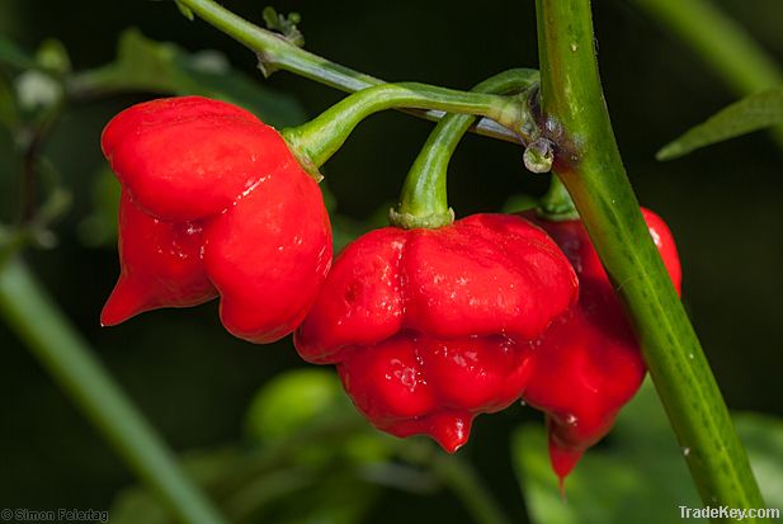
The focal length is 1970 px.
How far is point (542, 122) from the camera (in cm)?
30.9
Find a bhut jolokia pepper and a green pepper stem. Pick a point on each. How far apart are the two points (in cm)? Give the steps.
Bhut jolokia pepper: pixel (439, 306), depth ≈ 31.6 cm
Green pepper stem: pixel (390, 98), depth ≈ 30.5 cm
Offset across the image ≈ 3.3 cm
Depth offset = 31.6 − 30.5 = 1.1 cm
Distance = √(offset across the image² + depth offset²) = √(3.3² + 1.1²) = 3.5 cm
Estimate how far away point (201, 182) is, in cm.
30.4
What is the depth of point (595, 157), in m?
0.310
